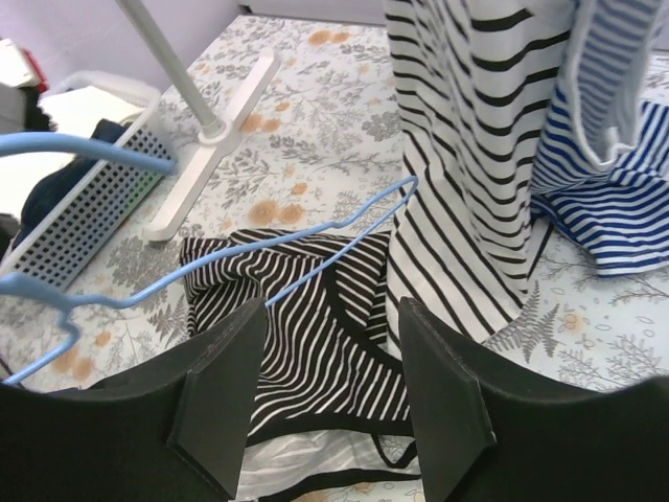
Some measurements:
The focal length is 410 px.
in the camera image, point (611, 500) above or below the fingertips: Below.
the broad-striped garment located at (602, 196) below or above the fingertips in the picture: Above.
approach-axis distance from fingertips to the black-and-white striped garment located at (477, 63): 11.1 cm.
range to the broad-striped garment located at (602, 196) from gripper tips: 34.0 cm.
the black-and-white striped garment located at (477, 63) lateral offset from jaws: Right 6.8 cm.
